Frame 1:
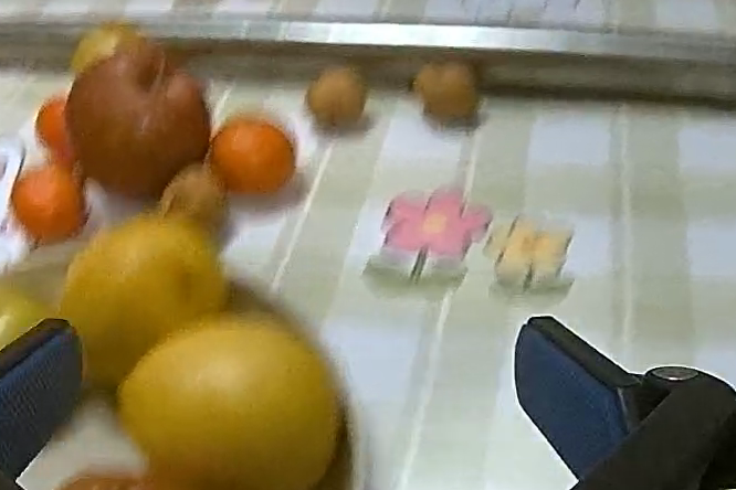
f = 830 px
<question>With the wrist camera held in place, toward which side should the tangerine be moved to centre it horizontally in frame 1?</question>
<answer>right</answer>
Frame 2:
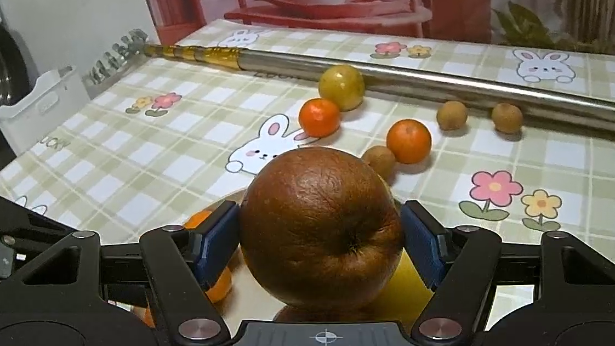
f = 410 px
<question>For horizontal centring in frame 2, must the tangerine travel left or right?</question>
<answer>left</answer>
